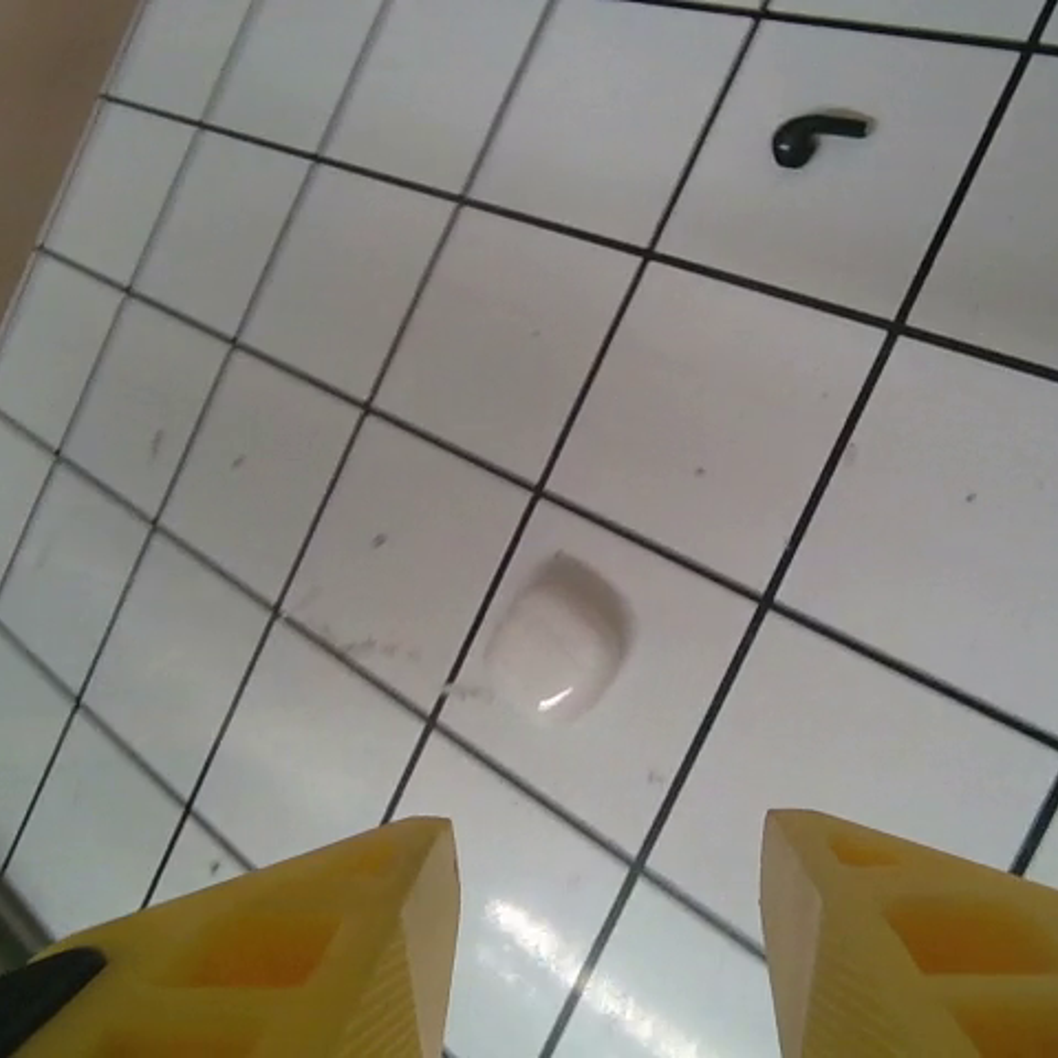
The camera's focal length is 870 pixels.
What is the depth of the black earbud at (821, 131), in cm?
29.0
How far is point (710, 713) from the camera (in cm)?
29.3
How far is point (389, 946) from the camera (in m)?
0.067
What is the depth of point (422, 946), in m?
0.077
